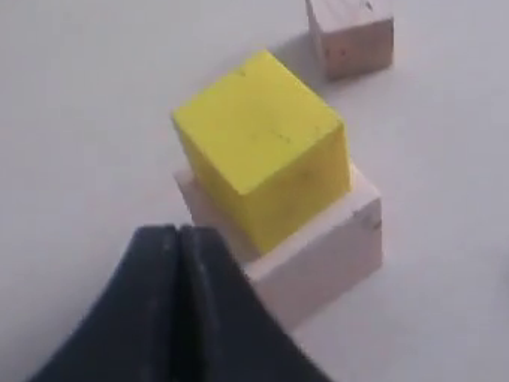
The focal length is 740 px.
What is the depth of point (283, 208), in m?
0.350
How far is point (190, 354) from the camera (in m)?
0.094
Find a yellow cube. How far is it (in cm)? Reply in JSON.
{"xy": [264, 141], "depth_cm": 33.7}
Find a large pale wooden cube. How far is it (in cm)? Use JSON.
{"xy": [334, 252], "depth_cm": 38.7}
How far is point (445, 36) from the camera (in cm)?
52.6
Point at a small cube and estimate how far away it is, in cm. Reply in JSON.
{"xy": [348, 9], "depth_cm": 49.5}
